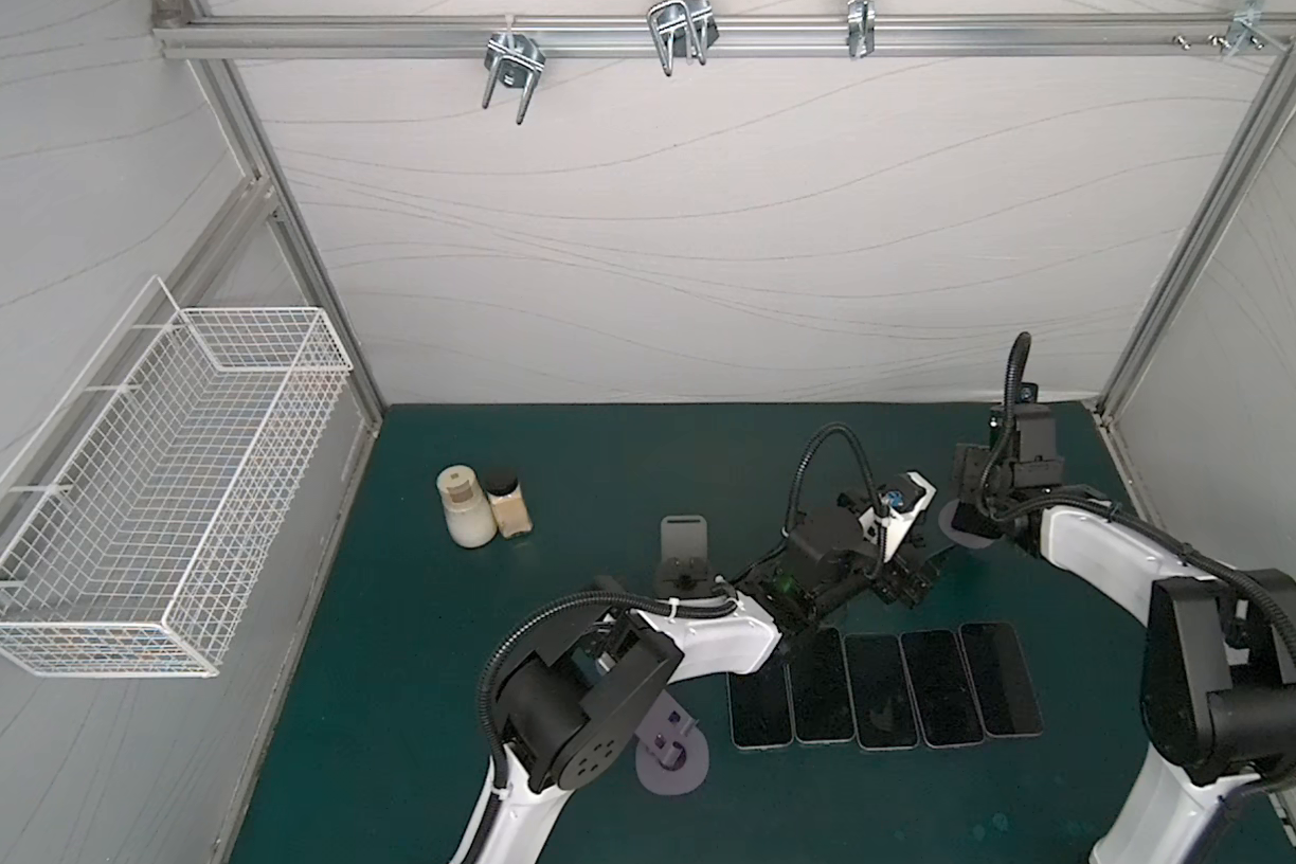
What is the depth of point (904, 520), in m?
0.774
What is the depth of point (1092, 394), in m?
1.291
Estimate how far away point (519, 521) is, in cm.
105.8
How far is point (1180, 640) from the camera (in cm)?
51.6
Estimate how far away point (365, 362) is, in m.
1.186
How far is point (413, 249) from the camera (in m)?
1.047
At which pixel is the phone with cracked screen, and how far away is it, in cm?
(936, 665), 94.6 cm
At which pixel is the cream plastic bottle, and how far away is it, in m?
(471, 522), 1.051 m
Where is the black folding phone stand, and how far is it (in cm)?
(813, 543), 72.1 cm
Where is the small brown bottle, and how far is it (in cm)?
(505, 493), 101.3 cm
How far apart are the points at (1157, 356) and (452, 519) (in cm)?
106.0
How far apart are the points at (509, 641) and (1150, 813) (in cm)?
50.2
